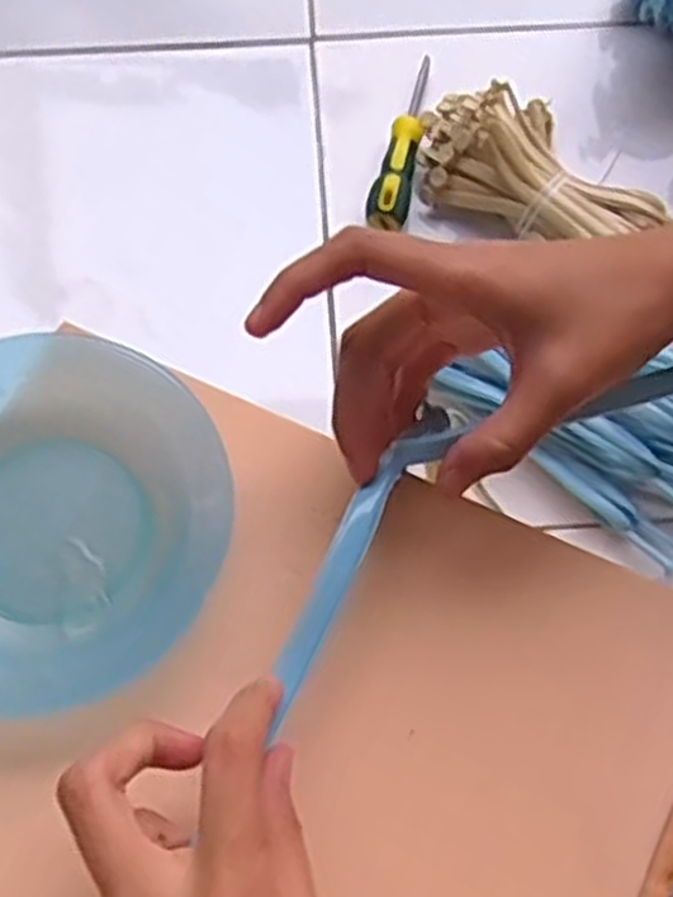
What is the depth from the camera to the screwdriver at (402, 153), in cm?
70.5
